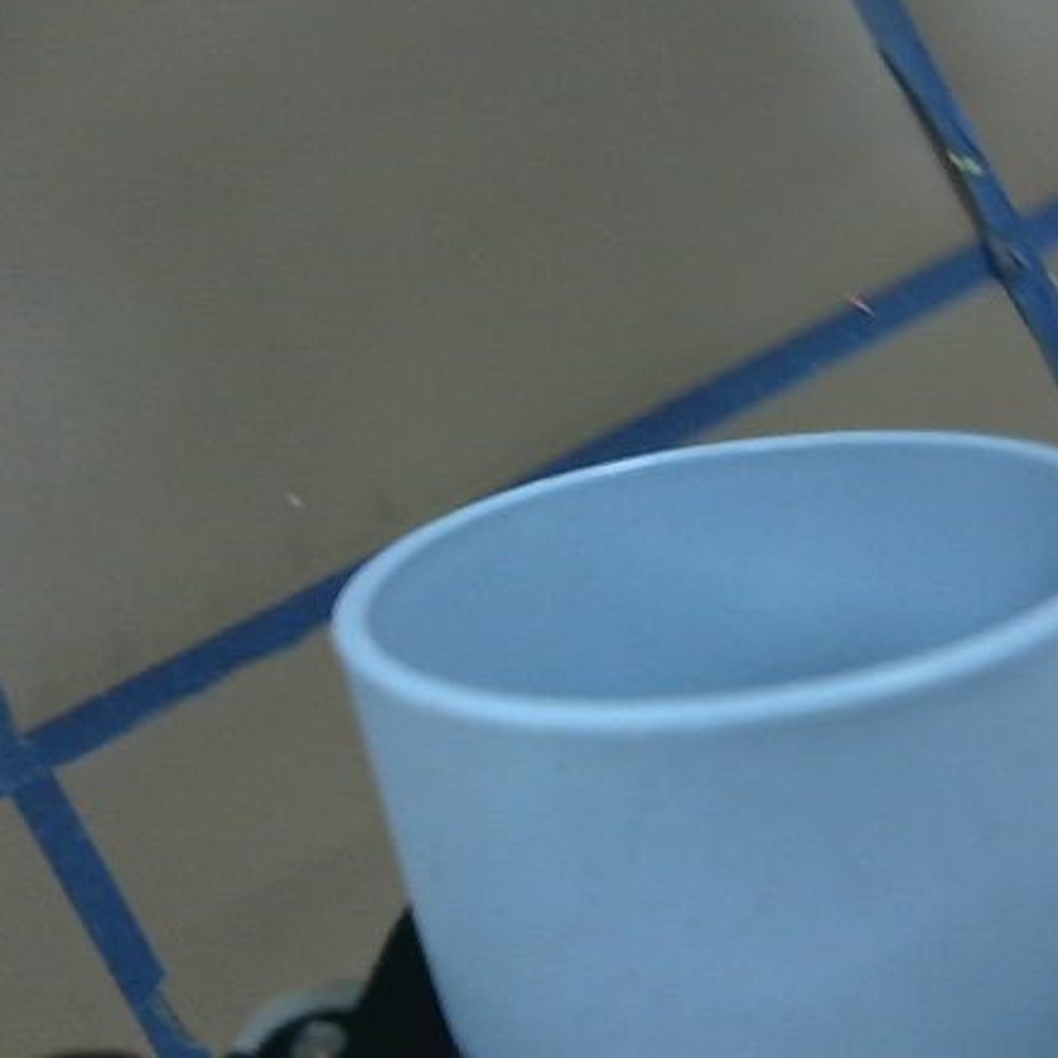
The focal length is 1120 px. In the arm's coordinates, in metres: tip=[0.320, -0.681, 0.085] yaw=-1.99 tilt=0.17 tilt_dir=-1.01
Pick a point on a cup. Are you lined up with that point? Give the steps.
Cup: pixel (759, 737)
Spot straight below the gripper: (709, 766)
Error right in the picture ≈ -0.007 m, after correcting for the viewing angle (in raw pixels, the point is right of the landing spot)
Error up in the picture ≈ 0.029 m
Picture right, in the arm's axes = (cos(yaw), sin(yaw)) = (cos(-1.99), sin(-1.99)) = (-0.407, -0.913)
Picture up, in the arm's axes = (-sin(yaw), cos(yaw)) = (0.913, -0.407)
Move = error right · picture right + error up · picture up = -0.007 · (-0.407, -0.913) + 0.029 · (0.913, -0.407) = (0.029, -0.005) m
New position = tip + move = (0.320, -0.681) + (0.029, -0.005) = (0.349, -0.686) m
Length of the move = √(0.029² + (-0.005)²) = 0.029 m
Lined up (within 0.02 m)? 0.029 ≥ 0.02, so no
